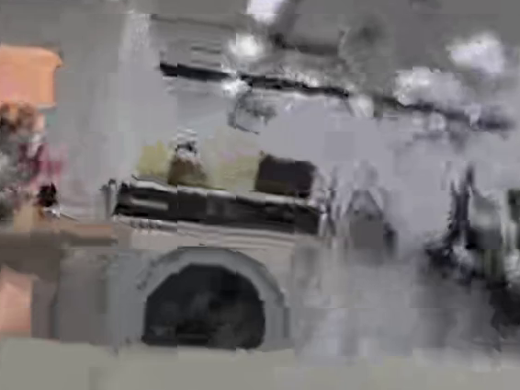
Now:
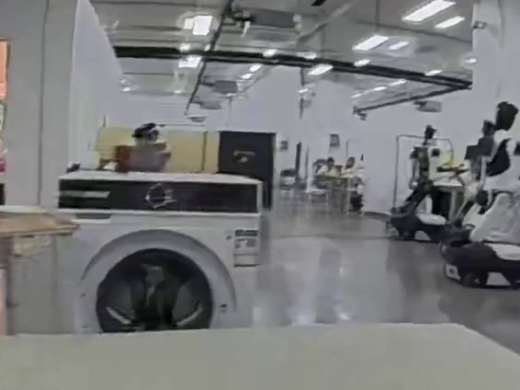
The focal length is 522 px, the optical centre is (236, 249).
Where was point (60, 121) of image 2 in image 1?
[106, 133]
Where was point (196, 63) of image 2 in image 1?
[239, 86]
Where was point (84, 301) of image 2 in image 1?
[136, 312]
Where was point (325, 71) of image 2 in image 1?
[366, 103]
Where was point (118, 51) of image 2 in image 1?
[164, 69]
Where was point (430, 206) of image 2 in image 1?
[466, 244]
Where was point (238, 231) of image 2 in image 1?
[296, 253]
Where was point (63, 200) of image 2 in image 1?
[121, 208]
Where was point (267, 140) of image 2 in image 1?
[305, 168]
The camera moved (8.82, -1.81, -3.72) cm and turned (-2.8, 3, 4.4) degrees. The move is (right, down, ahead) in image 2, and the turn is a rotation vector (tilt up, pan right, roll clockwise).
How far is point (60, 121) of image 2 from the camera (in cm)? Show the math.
In image 1: (106, 133)
Lens distortion: too large to triangulate
Estimated depth ≈ 607.1 cm
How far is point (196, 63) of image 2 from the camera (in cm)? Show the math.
In image 1: (239, 86)
Lens distortion: too large to triangulate
Estimated depth ≈ 768.9 cm
